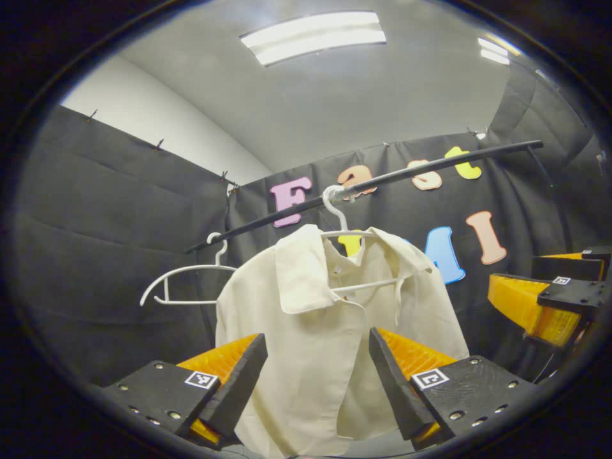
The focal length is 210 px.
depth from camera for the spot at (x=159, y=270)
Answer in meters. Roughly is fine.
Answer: 0.77 m, roughly.
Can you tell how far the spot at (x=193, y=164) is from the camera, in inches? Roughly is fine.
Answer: Its depth is about 49 in.
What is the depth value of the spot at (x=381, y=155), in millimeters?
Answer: Close to 1147 mm.
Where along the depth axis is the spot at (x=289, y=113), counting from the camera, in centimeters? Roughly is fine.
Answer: 213 cm from the camera.
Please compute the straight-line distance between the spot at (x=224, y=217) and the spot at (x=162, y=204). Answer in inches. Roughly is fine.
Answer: ~19 in
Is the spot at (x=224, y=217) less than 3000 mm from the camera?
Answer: Yes
